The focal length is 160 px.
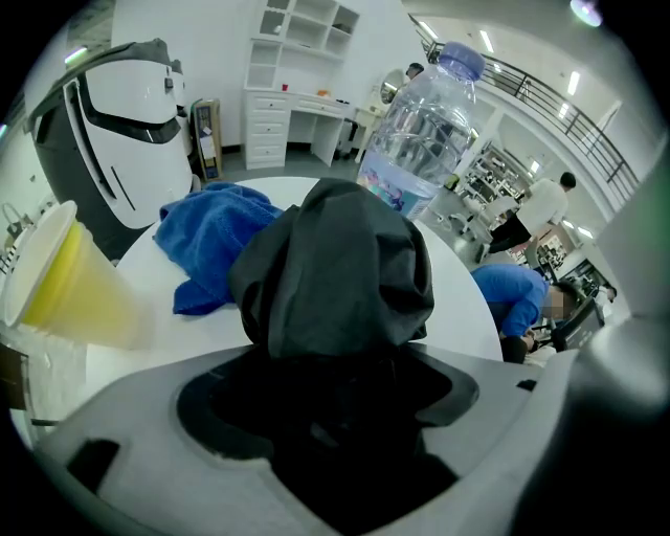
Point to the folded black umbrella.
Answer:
(332, 268)

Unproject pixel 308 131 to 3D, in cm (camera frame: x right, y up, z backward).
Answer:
(-34.6, 182.4, -172.9)

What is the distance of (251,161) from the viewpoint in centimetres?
125.6

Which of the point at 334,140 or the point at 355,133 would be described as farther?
the point at 355,133

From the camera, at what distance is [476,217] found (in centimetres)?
176.3

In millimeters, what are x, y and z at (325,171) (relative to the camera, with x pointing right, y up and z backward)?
(-104, 1110, -1668)

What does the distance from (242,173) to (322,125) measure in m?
1.190

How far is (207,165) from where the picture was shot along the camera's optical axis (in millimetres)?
975

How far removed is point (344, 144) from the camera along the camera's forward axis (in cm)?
179.5

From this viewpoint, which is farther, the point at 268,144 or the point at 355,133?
the point at 355,133

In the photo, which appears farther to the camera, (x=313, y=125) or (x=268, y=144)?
(x=313, y=125)

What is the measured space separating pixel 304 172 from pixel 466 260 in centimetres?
212.7

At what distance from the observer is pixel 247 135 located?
3.378 feet

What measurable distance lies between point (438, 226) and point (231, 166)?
2449 millimetres

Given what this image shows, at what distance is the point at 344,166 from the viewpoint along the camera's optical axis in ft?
6.199

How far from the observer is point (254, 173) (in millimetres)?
1292

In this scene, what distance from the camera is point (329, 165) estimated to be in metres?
1.778

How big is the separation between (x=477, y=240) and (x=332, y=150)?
8.454 feet
